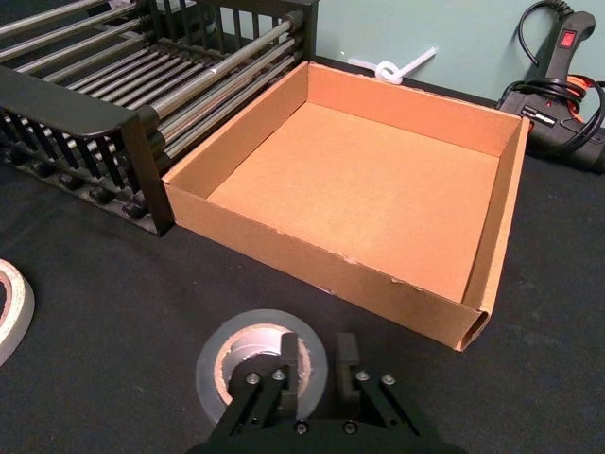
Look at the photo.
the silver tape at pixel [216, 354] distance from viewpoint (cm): 18.1
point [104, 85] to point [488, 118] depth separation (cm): 7.3
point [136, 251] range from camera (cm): 24.5
